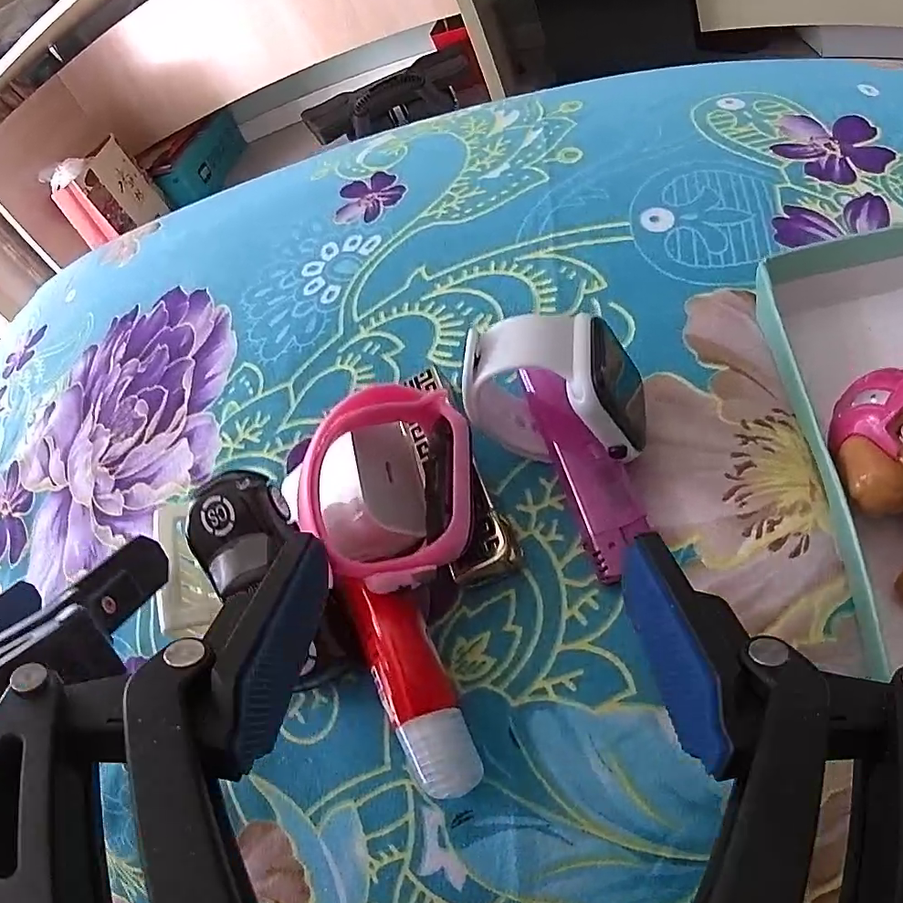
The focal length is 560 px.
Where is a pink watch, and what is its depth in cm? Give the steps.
Pixel: (379, 403)
Opposite edges: (381, 383), (386, 592)
Size in the image = sqrt((386 - 381)**2 + (592 - 383)**2) = 209 px
Physical size ~ 6.1 cm
Distance from the camera = focal length * physical size / size in the image = 560 * 6.1 / 209 = 16.3 cm
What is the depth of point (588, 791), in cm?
12.2
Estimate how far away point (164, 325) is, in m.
0.312
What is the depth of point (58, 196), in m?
1.067
